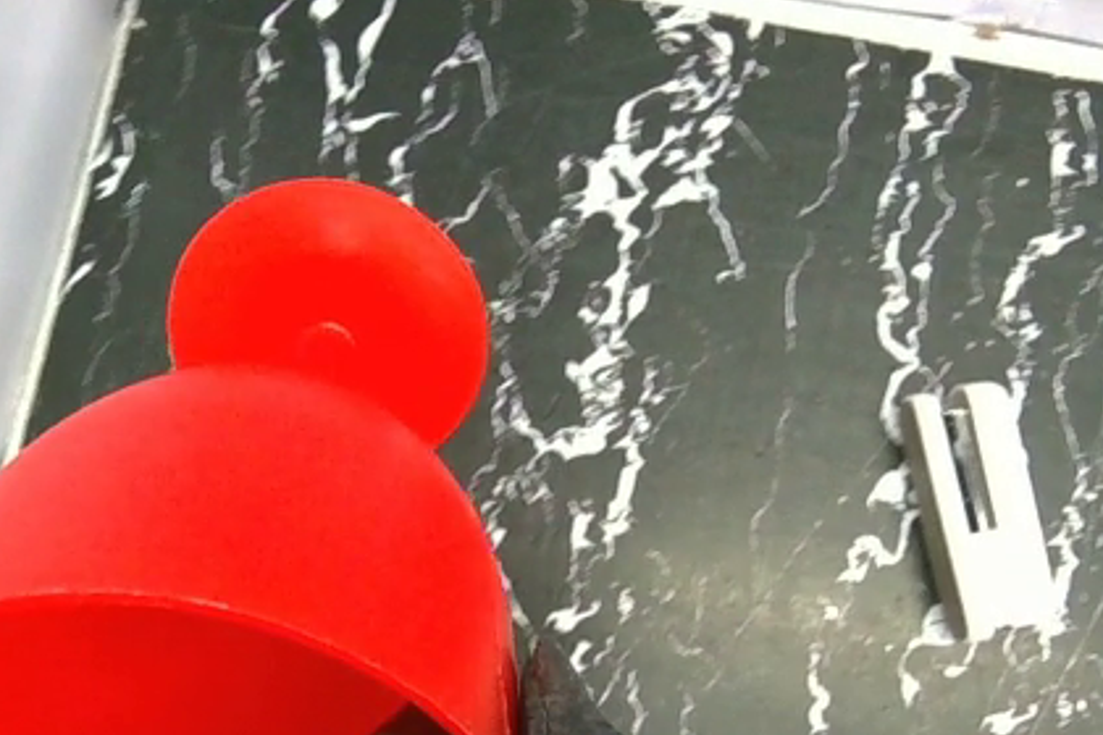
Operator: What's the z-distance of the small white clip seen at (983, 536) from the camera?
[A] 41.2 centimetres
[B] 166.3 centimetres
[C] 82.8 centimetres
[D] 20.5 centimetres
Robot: [A]
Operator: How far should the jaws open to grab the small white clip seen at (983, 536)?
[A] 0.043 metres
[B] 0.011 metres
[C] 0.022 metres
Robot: [A]
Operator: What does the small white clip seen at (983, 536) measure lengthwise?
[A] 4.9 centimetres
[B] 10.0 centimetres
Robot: [B]
